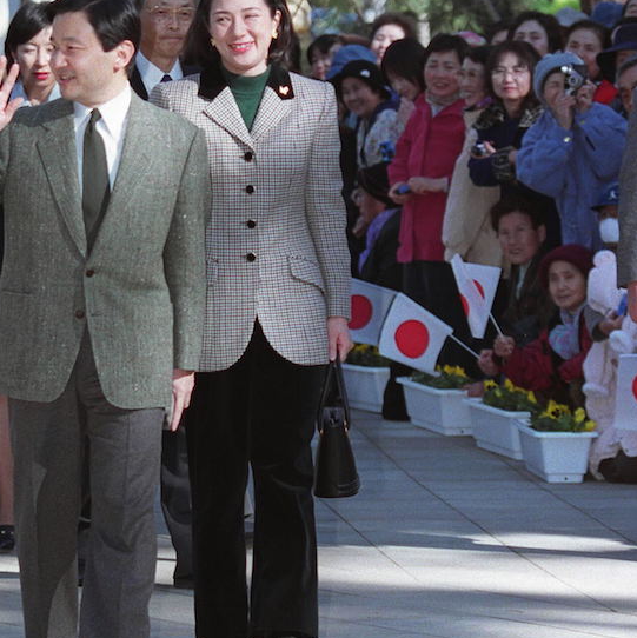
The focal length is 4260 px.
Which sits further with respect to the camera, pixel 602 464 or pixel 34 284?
pixel 602 464

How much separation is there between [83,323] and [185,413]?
1.22 m

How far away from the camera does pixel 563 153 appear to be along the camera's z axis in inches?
809

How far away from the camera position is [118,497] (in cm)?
1127

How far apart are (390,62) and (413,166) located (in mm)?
1732

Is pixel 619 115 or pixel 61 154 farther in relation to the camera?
pixel 619 115

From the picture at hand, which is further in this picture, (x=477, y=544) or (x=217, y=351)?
(x=477, y=544)

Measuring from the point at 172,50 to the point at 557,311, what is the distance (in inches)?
257

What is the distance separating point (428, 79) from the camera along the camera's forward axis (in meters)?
23.2

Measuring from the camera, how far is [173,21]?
47.0 ft

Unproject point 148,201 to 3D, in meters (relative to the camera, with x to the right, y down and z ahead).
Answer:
(-0.45, -0.31, 11.27)

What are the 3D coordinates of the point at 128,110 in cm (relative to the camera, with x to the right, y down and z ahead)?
(-51, -56, 1138)

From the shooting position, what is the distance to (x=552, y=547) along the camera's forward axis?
16235 millimetres

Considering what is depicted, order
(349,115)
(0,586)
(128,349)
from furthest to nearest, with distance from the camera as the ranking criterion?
(349,115), (0,586), (128,349)

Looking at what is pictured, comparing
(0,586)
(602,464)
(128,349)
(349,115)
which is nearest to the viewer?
(128,349)

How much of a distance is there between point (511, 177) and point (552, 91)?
3.54ft

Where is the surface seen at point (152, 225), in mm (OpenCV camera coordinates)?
(-439, -248, 11281)

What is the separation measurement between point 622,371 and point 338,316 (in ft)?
21.1

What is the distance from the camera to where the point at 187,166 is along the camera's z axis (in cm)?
1141

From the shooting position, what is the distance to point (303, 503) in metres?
12.2

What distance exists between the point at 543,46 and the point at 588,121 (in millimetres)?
4268

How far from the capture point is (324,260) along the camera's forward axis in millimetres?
12095

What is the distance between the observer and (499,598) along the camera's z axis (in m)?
14.5
